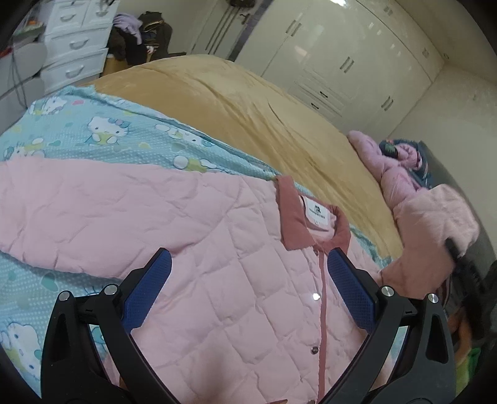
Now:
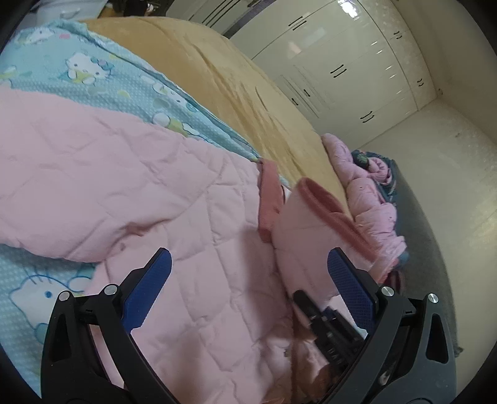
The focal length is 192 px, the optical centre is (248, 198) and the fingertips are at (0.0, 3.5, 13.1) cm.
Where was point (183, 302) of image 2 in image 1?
[211, 306]
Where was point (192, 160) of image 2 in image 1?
[210, 192]
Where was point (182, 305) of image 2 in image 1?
[210, 308]
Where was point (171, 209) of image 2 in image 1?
[196, 234]
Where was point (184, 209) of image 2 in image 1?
[207, 233]
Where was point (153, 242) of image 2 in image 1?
[183, 261]
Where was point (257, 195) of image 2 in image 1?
[276, 209]
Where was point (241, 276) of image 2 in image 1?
[265, 282]
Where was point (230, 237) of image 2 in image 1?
[253, 250]
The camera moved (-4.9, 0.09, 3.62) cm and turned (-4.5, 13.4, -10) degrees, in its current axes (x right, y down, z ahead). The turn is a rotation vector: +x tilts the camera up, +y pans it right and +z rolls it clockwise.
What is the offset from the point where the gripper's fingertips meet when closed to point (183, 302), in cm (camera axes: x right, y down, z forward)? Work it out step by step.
In image 1: (211, 306)
Lens distortion: significant, but it mostly cancels in the depth
Corrected for the turn = (211, 306) rotated by (4.5, -13.4, 10) degrees = (146, 283)
Disparity in x = 146 - 183 = -37 px
Pixels from centre = 146 - 248 = -102 px
Depth = (focal length * move right - pixels from centre * move ahead) / disparity = (192 * (-4.9) - (-102) * 3.62) / (-37) = (-940.8 - (-369.24)) / (-37) = -571.56 / (-37) = 15.4 cm
Right of the camera: about -6.1 cm
Down from the camera: about 9.9 cm
Offset = (right, down, depth) - fingertips = (-6.1, 9.9, 15.4) - (0.0, 3.5, 13.1) = (-6.1, 6.4, 2.3) cm
Is that point where the fingertips would close? no
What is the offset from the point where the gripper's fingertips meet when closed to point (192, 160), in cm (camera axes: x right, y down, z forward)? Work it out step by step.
In image 1: (210, 192)
Lens distortion: too large to triangulate
Depth: about 23.9 cm
Right of the camera: about -7.2 cm
Down from the camera: about -4.8 cm
Offset = (right, down, depth) - fingertips = (-7.2, -4.8, 23.9) - (0.0, 3.5, 13.1) = (-7.2, -8.3, 10.8) cm
Is that point where the fingertips would close? no
